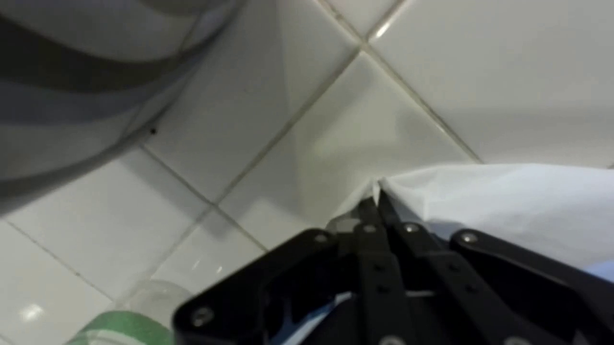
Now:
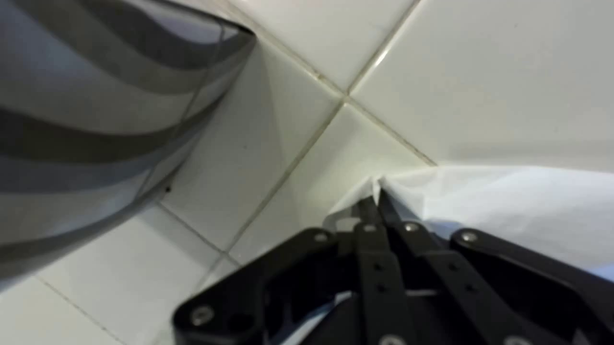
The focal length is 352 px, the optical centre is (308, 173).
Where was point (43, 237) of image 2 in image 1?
[14, 176]
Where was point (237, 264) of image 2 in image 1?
[226, 217]
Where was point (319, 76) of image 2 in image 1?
[337, 16]
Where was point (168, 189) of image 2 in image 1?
[153, 132]
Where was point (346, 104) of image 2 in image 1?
[363, 53]
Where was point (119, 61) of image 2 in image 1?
out of view
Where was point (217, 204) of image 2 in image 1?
[208, 153]
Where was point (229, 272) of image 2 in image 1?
[217, 225]
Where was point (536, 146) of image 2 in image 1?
[558, 116]
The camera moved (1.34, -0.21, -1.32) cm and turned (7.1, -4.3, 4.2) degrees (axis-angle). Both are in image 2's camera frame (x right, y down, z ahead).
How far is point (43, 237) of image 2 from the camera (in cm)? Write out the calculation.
Match in image 1: (14, 176)
Lens distortion: small
With the camera's turn undone = (14, 176) rotated by (-7.1, 4.3, -4.2) degrees = (56, 238)
Shift in x = 56 - 43 = 13 px
Pixels from centre = 56 - 308 = -252 px
Depth = (focal length × move right - pixels from centre × move ahead) / shift = (352 × 1.34 - (-252) × (-1.32)) / 13 = (471.68 - 332.64) / 13 = 139.04 / 13 = 10.7 cm
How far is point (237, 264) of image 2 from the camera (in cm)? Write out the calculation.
Match in image 1: (226, 217)
Lens distortion: small
With the camera's turn undone = (226, 217) rotated by (-7.1, 4.3, -4.2) degrees = (257, 266)
Shift in x = 257 - 237 = 20 px
Pixels from centre = 257 - 308 = -51 px
Depth = (focal length × move right - pixels from centre × move ahead) / shift = (352 × 1.34 - (-51) × (-1.32)) / 20 = (471.68 - 67.32) / 20 = 404.36 / 20 = 20.2 cm
